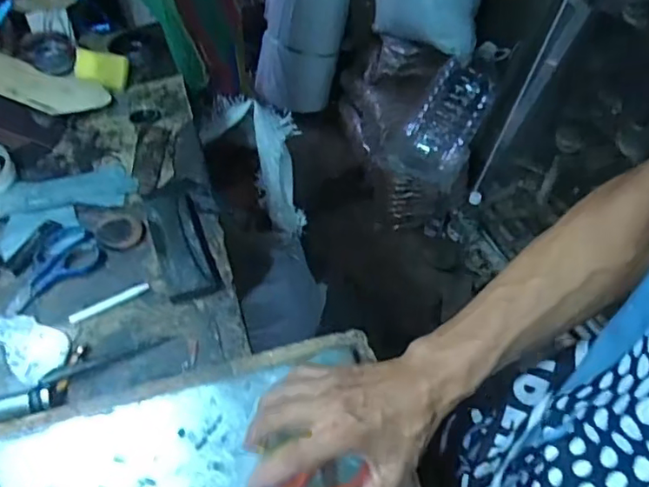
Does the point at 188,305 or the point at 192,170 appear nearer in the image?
the point at 188,305

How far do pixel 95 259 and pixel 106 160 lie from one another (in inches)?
7.73

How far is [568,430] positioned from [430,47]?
1.598m

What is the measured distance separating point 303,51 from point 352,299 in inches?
37.09

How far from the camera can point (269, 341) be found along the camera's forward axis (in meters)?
1.257

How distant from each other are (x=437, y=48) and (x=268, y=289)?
1.008 meters

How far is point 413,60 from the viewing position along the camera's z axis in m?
1.776

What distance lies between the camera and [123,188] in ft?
2.445

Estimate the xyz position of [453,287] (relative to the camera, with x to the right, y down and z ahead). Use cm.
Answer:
(39.7, 13.5, 171.4)

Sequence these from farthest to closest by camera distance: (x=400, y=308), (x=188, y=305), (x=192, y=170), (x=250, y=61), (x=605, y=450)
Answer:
(x=250, y=61)
(x=400, y=308)
(x=192, y=170)
(x=188, y=305)
(x=605, y=450)

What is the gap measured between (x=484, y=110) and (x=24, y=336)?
146.3 centimetres

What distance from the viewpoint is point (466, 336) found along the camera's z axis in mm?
422

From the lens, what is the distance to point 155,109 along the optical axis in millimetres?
847

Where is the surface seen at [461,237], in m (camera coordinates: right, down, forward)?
(0.412, -0.017, 1.677)

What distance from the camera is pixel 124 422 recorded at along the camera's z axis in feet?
1.606

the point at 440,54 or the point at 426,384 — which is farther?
the point at 440,54

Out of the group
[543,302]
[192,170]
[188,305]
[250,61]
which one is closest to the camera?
[543,302]

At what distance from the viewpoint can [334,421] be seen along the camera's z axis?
16.29 inches

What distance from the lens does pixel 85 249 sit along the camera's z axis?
0.641 metres

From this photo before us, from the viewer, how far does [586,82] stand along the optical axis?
174.5 centimetres

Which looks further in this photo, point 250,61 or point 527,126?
point 250,61

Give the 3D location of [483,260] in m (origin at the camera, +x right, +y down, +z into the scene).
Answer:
(0.477, 0.051, 1.678)

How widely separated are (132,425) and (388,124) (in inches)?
60.92
